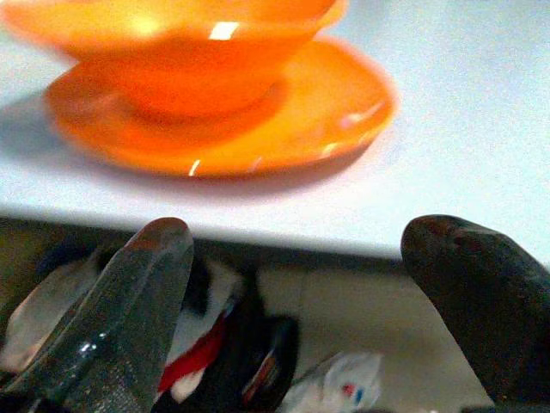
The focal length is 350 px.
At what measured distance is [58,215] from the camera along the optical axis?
0.17m

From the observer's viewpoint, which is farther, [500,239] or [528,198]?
[528,198]

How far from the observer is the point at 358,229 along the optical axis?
0.17 metres

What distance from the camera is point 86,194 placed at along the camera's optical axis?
0.582ft

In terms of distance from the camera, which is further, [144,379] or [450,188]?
[450,188]

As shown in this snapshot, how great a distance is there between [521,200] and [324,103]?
12.5cm

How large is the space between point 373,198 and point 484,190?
0.06 m

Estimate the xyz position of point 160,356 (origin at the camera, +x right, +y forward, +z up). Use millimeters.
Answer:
(-25, 77, -34)

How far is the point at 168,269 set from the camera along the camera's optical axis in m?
0.08

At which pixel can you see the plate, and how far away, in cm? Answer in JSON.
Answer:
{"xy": [257, 121], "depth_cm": 21.4}

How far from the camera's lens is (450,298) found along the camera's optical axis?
0.08 metres

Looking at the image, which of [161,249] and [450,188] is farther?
[450,188]

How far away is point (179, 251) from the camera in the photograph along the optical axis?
0.283 ft

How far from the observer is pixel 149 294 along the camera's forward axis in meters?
0.07

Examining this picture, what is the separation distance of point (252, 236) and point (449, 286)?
0.317 feet

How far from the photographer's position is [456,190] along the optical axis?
0.18 meters

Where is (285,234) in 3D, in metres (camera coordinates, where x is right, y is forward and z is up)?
(0.005, 0.164, -0.015)

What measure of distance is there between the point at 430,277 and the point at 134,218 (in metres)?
0.13
